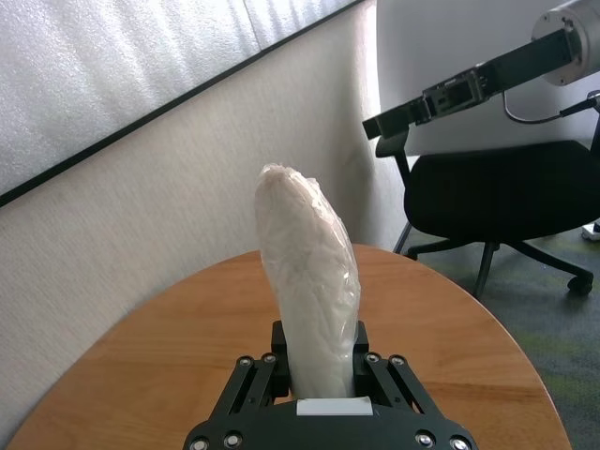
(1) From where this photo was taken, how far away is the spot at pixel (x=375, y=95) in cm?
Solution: around 138.1 centimeters
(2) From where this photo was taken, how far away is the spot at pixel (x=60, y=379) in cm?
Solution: around 51.7 centimeters
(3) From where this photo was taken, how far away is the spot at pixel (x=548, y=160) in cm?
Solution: around 97.0 centimeters
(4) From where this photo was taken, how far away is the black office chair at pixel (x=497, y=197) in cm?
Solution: around 99.4 centimeters
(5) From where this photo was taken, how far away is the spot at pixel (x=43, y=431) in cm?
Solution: around 44.9 centimeters
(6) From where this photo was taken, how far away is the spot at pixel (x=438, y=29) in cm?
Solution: around 111.6 centimeters
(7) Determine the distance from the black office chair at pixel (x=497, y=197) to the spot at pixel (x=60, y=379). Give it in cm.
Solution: around 104.7 centimeters
